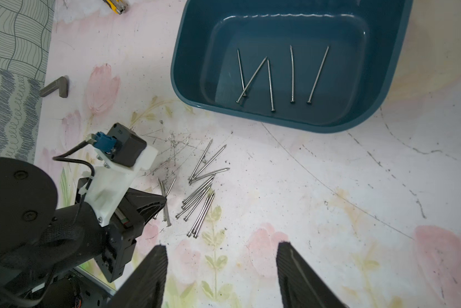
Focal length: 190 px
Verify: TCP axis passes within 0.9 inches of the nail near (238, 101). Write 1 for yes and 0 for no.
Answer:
0
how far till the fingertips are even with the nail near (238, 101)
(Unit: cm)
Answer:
21.2 centimetres
